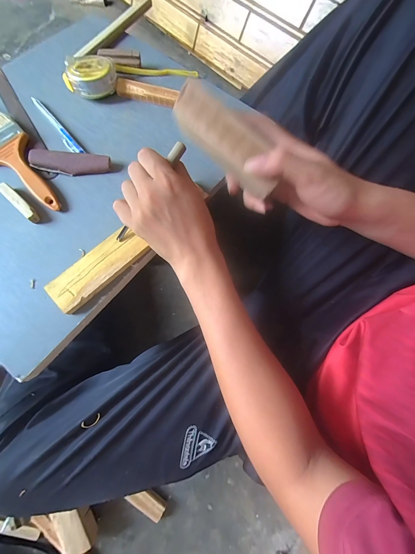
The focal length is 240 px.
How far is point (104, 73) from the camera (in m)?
0.345
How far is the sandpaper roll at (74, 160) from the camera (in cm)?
31.9
